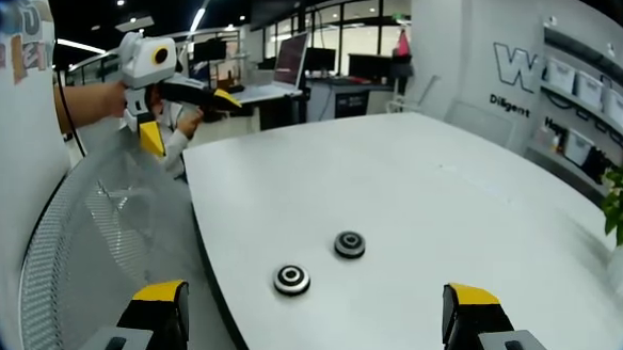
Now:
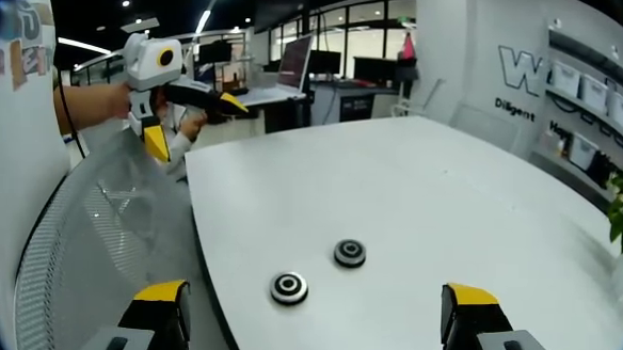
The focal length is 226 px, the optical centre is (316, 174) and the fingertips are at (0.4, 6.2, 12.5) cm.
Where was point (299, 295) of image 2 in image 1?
[302, 286]
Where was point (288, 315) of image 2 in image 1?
[291, 306]
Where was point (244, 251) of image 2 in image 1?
[246, 244]
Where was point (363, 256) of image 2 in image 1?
[362, 247]
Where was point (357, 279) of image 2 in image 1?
[357, 270]
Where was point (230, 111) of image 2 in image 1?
[225, 107]
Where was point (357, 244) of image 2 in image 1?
[357, 236]
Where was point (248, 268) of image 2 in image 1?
[249, 261]
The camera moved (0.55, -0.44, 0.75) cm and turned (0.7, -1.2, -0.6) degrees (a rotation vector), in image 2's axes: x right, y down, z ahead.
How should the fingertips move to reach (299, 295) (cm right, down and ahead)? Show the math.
Same point in image 1: (302, 286)
Lens distortion: too large to triangulate
Depth by eye ≈ 22.1 cm
Right of the camera ≈ -1.8 cm
Down from the camera ≈ 13.2 cm
From the fingertips = (right, down, depth) − fingertips = (-1.8, 13.2, 22.1) − (0.4, 6.2, 12.5) = (-2.2, 7.0, 9.6) cm
Is that point where the fingertips would close? no
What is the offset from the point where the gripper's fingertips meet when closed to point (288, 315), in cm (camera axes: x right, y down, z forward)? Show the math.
Same point in image 1: (291, 306)
Lens distortion: too large to triangulate
Depth by eye ≈ 21.3 cm
Right of the camera ≈ -3.1 cm
Down from the camera ≈ 15.6 cm
From the fingertips = (right, down, depth) − fingertips = (-3.1, 15.6, 21.3) − (0.4, 6.2, 12.5) = (-3.5, 9.4, 8.8) cm
Is that point where the fingertips would close? no
